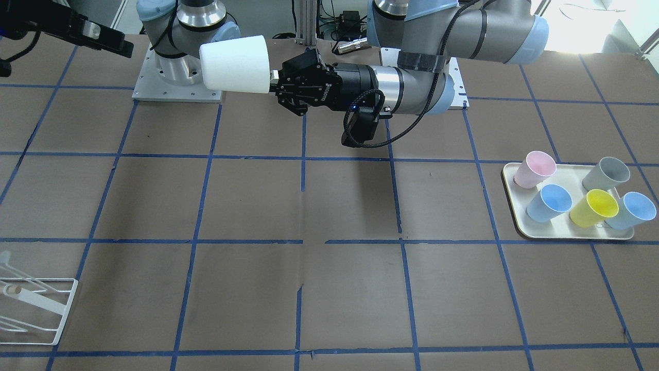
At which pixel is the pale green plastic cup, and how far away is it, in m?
(239, 64), 0.467 m
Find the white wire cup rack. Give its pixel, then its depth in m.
(34, 310), 0.746 m
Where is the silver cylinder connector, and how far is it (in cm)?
(358, 44), 118.0 cm
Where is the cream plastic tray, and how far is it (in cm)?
(561, 207), 87.3 cm
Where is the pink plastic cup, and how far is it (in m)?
(537, 166), 0.938 m
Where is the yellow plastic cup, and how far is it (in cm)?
(596, 205), 88.2 cm
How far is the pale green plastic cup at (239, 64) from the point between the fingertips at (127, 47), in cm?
15.4
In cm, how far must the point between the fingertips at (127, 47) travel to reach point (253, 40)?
16.8
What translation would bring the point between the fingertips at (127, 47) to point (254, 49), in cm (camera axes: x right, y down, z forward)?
17.0, 0.6, -0.5
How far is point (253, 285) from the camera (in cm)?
79.6
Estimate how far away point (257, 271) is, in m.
0.81
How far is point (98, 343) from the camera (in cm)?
71.9
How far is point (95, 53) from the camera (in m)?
1.12
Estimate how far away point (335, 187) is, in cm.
93.0
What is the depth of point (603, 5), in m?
2.61
